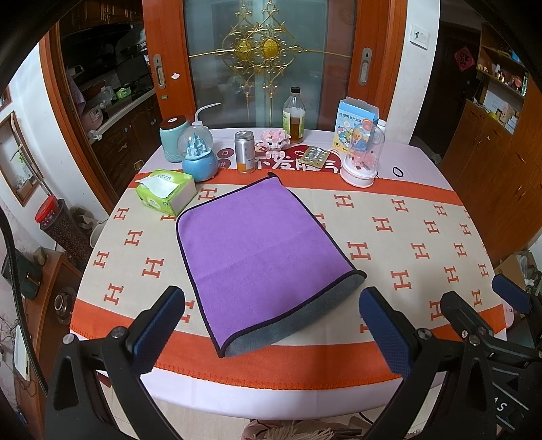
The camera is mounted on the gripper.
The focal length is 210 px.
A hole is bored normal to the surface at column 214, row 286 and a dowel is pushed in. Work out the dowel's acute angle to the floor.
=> 89°
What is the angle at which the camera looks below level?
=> 50°
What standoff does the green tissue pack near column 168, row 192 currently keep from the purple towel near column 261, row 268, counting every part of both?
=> 1.0 cm
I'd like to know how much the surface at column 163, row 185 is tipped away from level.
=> 6°
